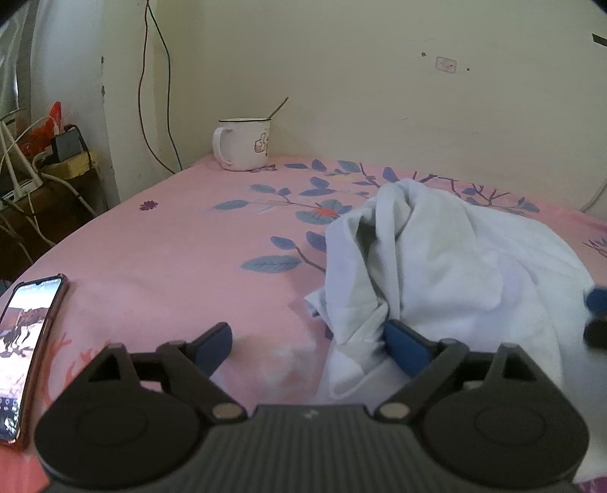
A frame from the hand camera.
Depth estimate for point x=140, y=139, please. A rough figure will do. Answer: 0.48 m.
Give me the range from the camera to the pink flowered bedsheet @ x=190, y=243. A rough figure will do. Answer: 0.24 m.
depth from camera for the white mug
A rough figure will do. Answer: 0.42 m.
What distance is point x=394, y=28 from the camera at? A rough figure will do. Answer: 0.32 m.
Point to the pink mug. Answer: This photo doesn't show any pink mug.
